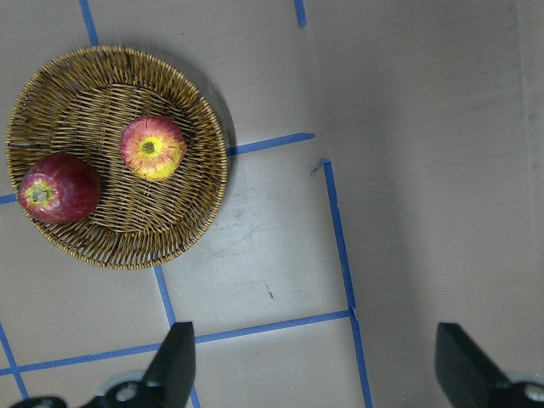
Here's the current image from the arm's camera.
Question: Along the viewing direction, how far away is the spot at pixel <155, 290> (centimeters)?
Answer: 51.3 centimeters

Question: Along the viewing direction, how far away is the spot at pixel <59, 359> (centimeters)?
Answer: 53.6 centimeters

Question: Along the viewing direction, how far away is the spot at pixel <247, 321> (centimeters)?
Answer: 52.0 centimeters

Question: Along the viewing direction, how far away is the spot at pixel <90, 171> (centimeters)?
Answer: 44.1 centimeters

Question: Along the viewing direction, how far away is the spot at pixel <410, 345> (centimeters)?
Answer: 52.4 centimeters

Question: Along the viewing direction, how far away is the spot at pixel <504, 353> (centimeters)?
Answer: 52.5 centimeters

